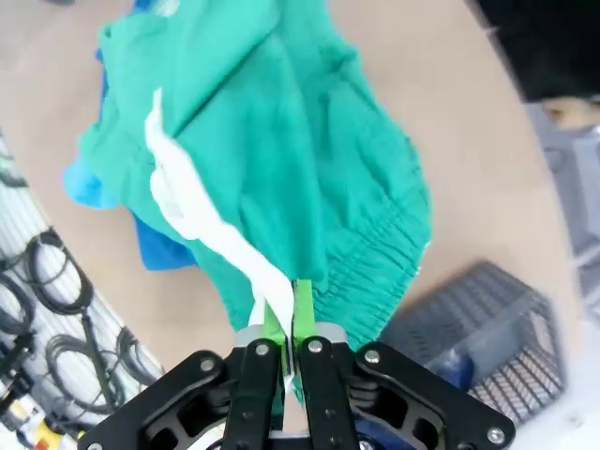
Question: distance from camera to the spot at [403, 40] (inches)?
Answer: 12.5 in

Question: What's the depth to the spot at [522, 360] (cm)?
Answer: 42.8 cm

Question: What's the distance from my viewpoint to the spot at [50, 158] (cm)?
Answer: 36.3 cm

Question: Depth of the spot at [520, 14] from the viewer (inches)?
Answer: 13.4 in

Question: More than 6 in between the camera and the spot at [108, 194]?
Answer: yes

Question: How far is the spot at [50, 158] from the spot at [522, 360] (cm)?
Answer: 74.5 cm

